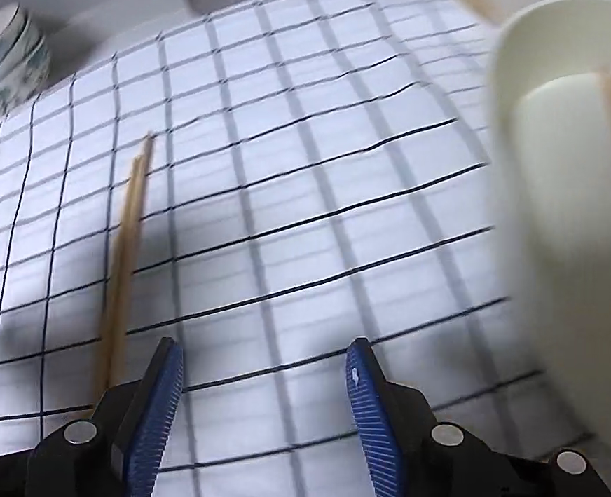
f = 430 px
- farther from lens, point (201, 225) or point (30, 120): point (30, 120)
- point (143, 68) distance from lens (millimeters): 340
- line length point (114, 214) to point (30, 120) (millimeters): 182
